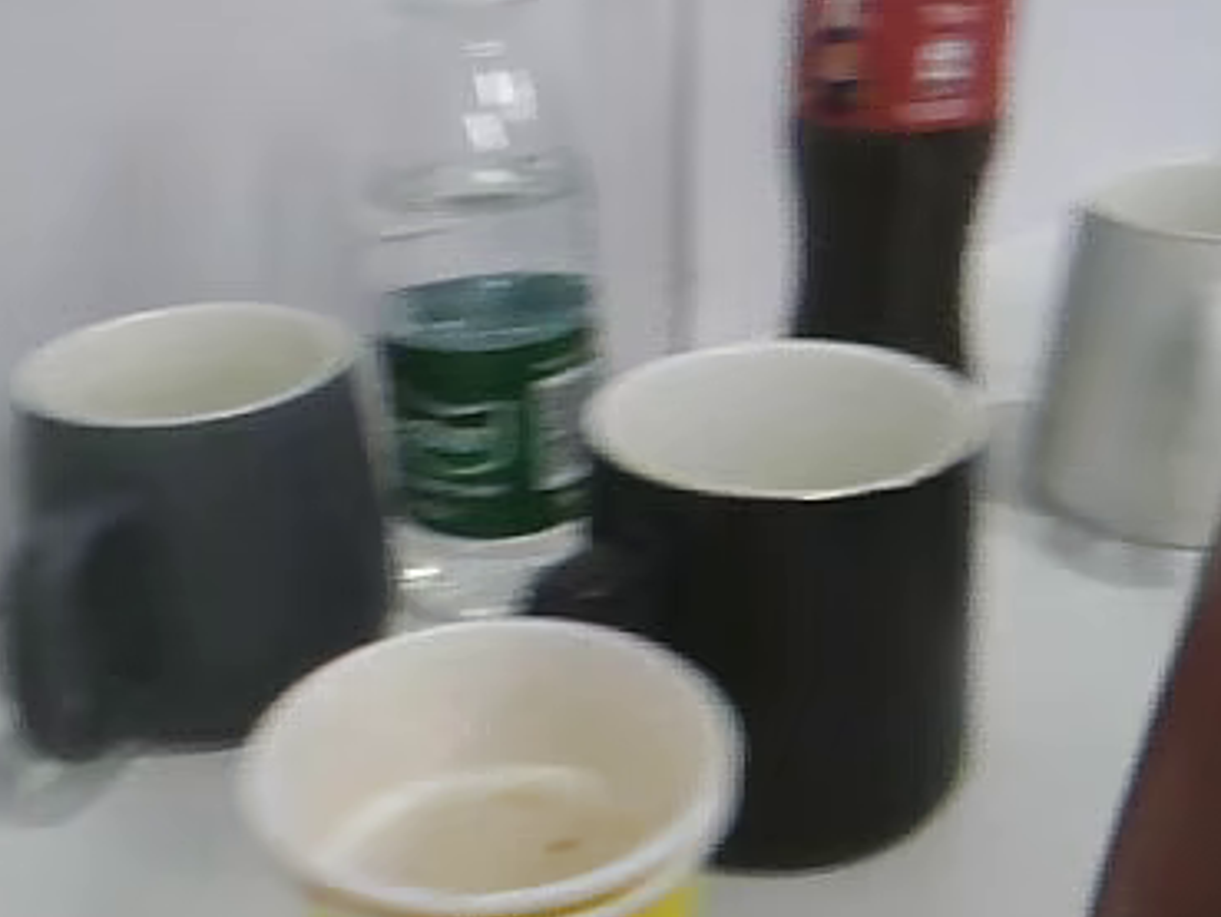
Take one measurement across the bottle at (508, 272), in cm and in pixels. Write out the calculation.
True size ≈ 5.4 cm
Endpoints: (375, 279), (593, 268)
Apparent size = √((593 − 375)² + (279 − 268)²) = 218 px
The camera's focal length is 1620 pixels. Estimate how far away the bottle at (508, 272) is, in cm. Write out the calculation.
Depth = focal length × true size / apparent size = 1620 × 5.4 / 218 = 40.1 cm
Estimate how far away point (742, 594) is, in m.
0.310
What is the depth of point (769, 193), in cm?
58.1
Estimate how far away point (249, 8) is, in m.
0.441
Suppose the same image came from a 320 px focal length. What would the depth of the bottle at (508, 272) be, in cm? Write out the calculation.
Depth = focal length × true size / apparent size = 320 × 5.4 / 218 = 7.9 cm
